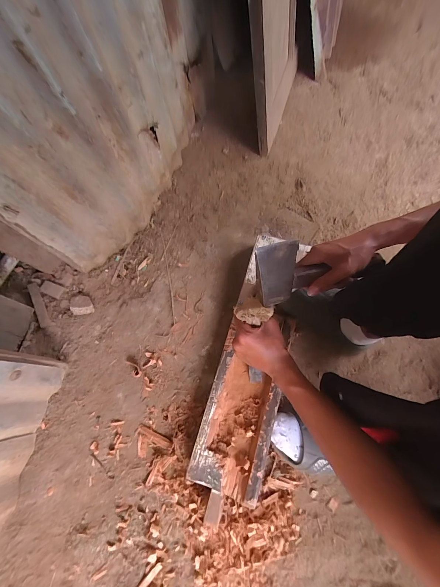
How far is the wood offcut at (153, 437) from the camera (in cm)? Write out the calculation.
Edges: (138, 428), (172, 448)
Actual span ≈ 8.1 cm
Span in pixels = √((172 − 138)² + (448 − 428)²) = 39 px
Focal length ≈ 260 px
Distance from the camera = focal length × actual span / span in pixels = 260 × 8.1 / 39 = 54.0 cm
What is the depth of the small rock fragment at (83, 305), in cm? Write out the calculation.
Edges: (69, 306), (94, 306)
Actual span ≈ 6.2 cm
Span in pixels = 94 − 69 = 25 px
Distance from the camera = focal length × actual span / span in pixels = 260 × 6.2 / 25 = 64.5 cm
